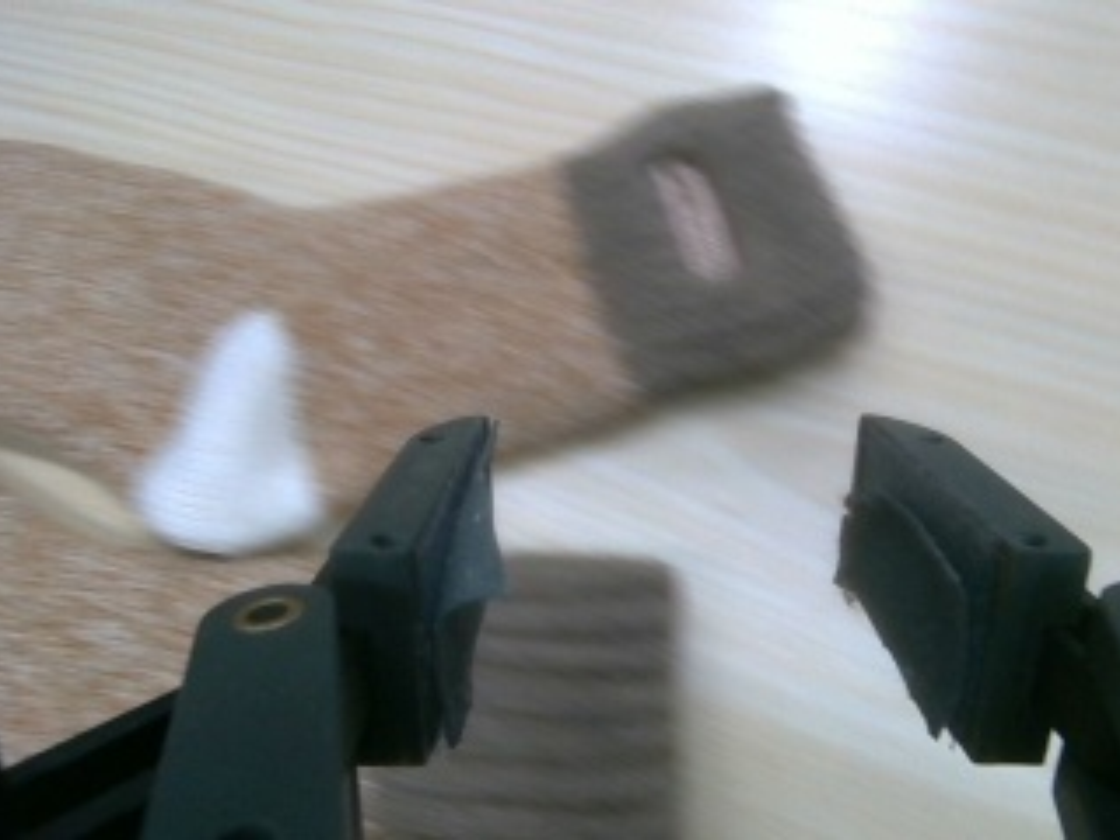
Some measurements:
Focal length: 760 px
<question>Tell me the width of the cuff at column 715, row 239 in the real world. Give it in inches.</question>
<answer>3 inches</answer>
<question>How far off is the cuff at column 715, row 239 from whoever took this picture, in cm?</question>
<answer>21 centimetres</answer>
